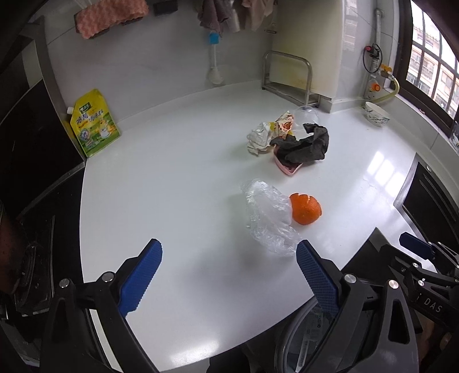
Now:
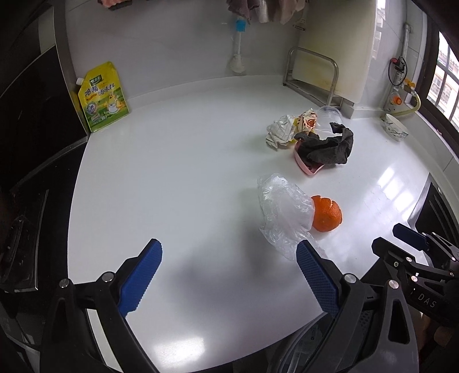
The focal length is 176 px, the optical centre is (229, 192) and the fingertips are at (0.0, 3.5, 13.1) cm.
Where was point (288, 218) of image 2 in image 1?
[269, 216]
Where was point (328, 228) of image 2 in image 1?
[309, 221]
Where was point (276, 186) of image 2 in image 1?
[256, 190]
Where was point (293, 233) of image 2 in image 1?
[276, 229]
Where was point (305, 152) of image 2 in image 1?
[283, 154]
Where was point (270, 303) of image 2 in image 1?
[264, 291]
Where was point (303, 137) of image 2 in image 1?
[277, 143]
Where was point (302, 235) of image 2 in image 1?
[284, 230]
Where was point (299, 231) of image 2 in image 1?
[282, 227]
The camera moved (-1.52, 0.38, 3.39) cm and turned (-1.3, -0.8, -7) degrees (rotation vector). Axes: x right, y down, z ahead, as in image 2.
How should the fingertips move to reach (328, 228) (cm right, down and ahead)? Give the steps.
Match in image 1: (309, 221)
Lens distortion: too large to triangulate
Depth by eye ≈ 20.0 cm
Right of the camera ≈ 12.9 cm
Down from the camera ≈ 4.7 cm
From the fingertips = (right, down, depth) - fingertips = (12.9, 4.7, 20.0) - (0.0, 3.5, 13.1) = (12.9, 1.2, 6.9) cm
Between the fingers? no
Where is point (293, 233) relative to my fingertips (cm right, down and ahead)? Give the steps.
Match in image 1: (276, 229)
Lens distortion: too large to triangulate
Depth by eye ≈ 18.7 cm
Right of the camera ≈ 7.2 cm
Down from the camera ≈ 4.6 cm
From the fingertips = (right, down, depth) - fingertips = (7.2, 4.6, 18.7) - (0.0, 3.5, 13.1) = (7.2, 1.1, 5.6) cm
Between the fingers? no
